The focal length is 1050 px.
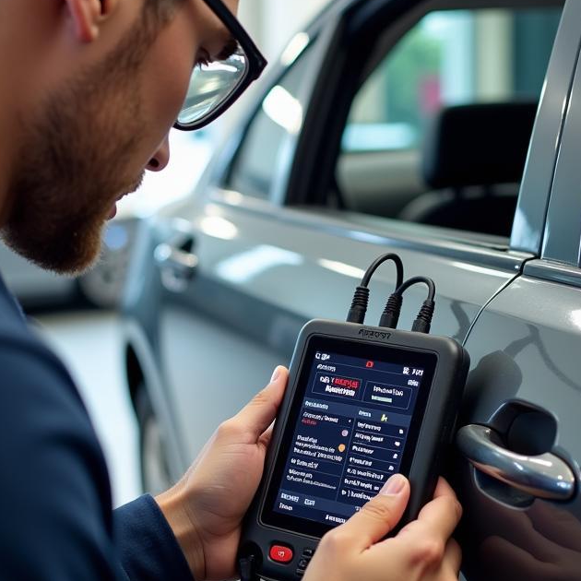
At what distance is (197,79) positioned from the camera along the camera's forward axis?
115 centimetres

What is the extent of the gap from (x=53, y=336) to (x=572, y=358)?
4859 millimetres

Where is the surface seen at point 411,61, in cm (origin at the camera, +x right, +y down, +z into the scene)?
(139, -263, 1202)

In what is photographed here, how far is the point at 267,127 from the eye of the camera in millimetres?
2020

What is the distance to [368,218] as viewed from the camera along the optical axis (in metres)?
1.60

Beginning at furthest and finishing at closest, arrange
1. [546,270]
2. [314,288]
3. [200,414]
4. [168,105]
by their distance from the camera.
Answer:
[200,414] > [314,288] > [546,270] > [168,105]

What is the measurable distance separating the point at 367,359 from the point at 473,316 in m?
0.11

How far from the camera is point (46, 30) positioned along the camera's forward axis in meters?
0.75

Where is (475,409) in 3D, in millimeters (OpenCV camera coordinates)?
(173, 112, 978)

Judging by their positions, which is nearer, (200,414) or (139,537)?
(139,537)

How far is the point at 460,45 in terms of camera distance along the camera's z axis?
12328 mm

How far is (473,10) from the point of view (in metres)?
2.16

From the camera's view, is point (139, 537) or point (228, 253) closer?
point (139, 537)

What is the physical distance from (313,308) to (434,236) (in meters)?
0.18

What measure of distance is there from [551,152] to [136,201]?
7.02 meters

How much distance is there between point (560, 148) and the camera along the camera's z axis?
1.05 metres

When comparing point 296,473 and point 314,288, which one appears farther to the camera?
point 314,288

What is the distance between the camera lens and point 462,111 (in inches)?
94.8

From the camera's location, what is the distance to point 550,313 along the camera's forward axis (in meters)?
0.96

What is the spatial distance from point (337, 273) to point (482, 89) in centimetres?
1143

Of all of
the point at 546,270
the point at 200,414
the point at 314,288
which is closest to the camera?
the point at 546,270

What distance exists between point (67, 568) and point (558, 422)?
1.52 feet

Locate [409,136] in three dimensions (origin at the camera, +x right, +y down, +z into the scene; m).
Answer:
(1.29, -1.67, 11.30)
